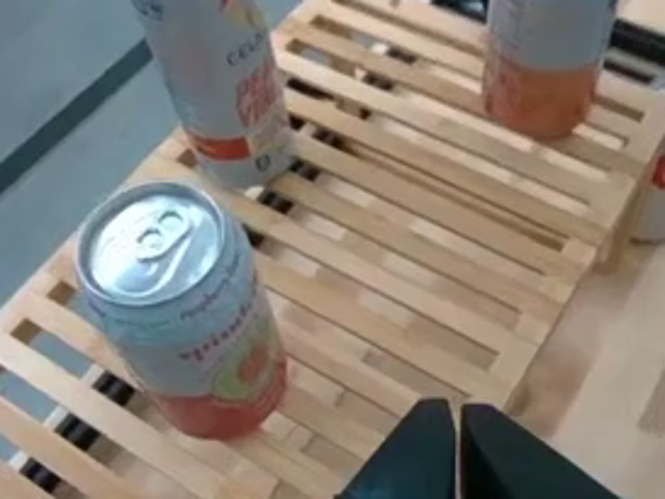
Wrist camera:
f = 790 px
| distance to pixel <96, 81> minus distance to pixel <549, 157> | 61.5 in |
| farther item, pixel <169, 166> vs pixel <54, 174> | pixel <54, 174> |
| more distant of pixel <366, 178> / pixel <149, 290> | pixel <366, 178> |
| pixel <54, 174> to pixel <410, 193> dist | 61.6 in |
| pixel <410, 193> depth from viewpoint | 17.4 in |
| point-to-point distance pixel <549, 157>–pixel <96, 81> | 68.9 in |
